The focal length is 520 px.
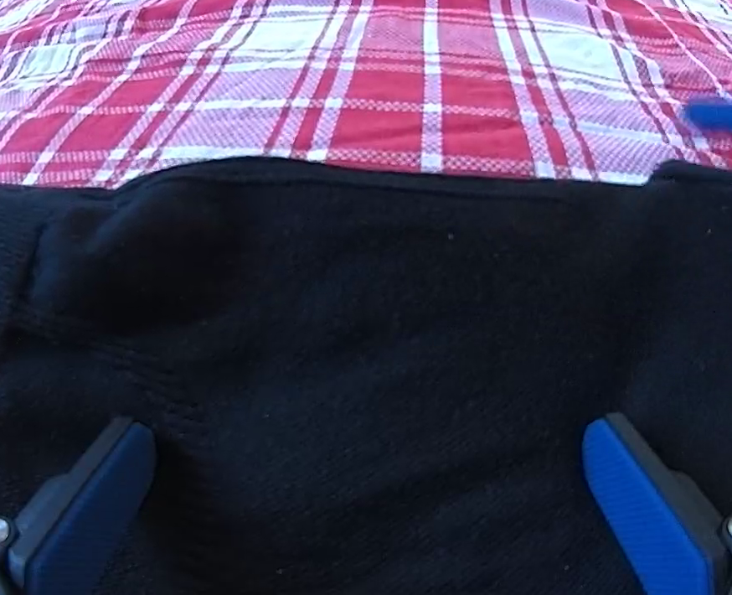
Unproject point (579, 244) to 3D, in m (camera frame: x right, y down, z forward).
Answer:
(0.054, -0.013, 0.121)

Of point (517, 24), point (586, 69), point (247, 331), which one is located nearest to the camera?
point (247, 331)

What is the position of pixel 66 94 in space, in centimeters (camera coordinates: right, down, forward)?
(-16.2, -10.8, 22.6)

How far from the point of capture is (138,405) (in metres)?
0.105

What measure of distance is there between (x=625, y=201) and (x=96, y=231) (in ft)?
0.462

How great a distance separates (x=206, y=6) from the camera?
0.295 meters

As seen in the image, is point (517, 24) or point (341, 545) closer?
point (341, 545)

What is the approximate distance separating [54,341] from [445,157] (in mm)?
138

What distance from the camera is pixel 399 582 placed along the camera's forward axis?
8.7 cm

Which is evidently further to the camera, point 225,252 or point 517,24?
point 517,24

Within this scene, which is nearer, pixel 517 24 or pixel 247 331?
pixel 247 331

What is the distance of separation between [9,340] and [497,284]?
0.402 ft

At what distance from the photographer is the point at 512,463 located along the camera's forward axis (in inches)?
3.92

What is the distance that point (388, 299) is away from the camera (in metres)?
0.117

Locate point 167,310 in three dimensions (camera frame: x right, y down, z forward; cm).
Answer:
(-4.7, 0.3, 11.6)

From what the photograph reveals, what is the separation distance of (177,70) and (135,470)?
0.698ft

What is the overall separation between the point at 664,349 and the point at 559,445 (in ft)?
0.124

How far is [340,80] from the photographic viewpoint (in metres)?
0.214

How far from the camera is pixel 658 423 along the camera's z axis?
102 mm

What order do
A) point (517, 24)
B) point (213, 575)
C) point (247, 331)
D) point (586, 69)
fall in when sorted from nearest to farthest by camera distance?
point (213, 575)
point (247, 331)
point (586, 69)
point (517, 24)

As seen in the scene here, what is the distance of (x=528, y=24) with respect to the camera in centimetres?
26.0

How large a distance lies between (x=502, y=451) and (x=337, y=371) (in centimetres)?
3.9

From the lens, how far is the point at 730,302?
0.110 m
